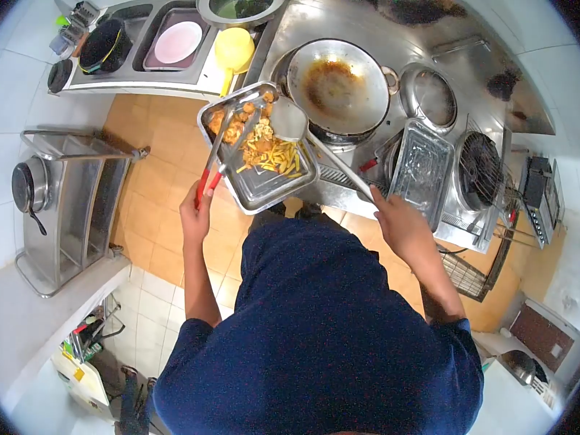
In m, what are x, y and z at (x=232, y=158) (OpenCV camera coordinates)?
(-0.168, -0.172, 0.620)

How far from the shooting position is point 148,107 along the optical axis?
1135mm

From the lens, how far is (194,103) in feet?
3.696

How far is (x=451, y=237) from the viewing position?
31.98 inches

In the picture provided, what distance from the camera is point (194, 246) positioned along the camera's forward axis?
0.478 m

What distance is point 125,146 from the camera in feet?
3.406

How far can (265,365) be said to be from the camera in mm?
294

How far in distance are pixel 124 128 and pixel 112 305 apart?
1.576 meters

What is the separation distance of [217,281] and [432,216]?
1345 mm

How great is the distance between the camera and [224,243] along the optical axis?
1.437 m

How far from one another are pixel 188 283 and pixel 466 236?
1.166m

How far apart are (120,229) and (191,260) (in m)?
1.380

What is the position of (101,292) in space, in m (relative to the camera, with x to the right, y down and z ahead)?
(-1.306, 0.526, 1.062)

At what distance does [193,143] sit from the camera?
1.223 meters

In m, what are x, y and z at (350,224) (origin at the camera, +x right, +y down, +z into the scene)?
(0.498, 0.058, 1.793)

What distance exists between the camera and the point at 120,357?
1.643 metres
